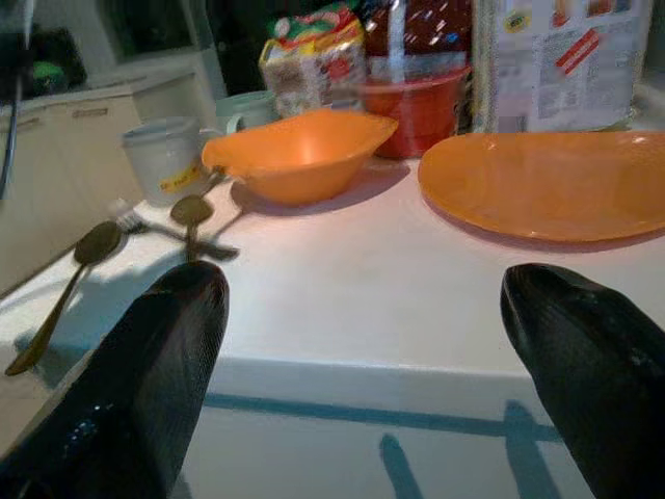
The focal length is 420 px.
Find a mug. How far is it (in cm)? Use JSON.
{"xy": [250, 109], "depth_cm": 49.3}
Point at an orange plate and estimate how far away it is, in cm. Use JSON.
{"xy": [479, 181], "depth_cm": 38.3}
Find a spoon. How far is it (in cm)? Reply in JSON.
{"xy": [100, 241], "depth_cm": 38.3}
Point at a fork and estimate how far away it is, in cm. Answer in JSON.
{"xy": [132, 224], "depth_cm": 41.9}
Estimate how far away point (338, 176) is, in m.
0.362
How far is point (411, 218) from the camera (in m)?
0.345
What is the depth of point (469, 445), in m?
0.238
